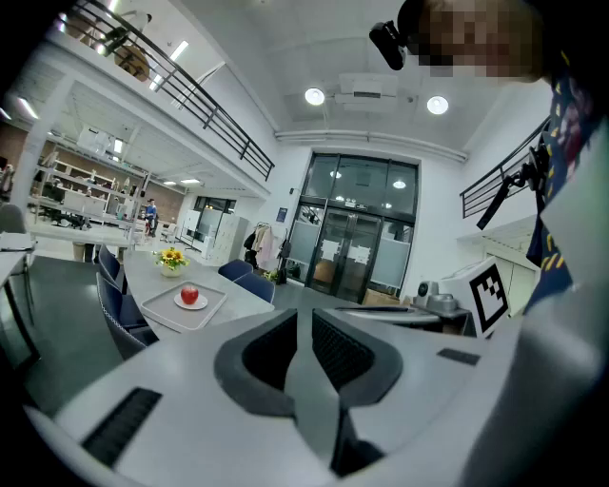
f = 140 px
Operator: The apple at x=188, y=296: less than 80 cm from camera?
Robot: Yes.
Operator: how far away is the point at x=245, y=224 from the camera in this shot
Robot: The depth is 455 cm.
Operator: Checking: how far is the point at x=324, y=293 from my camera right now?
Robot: Maybe 388 cm.
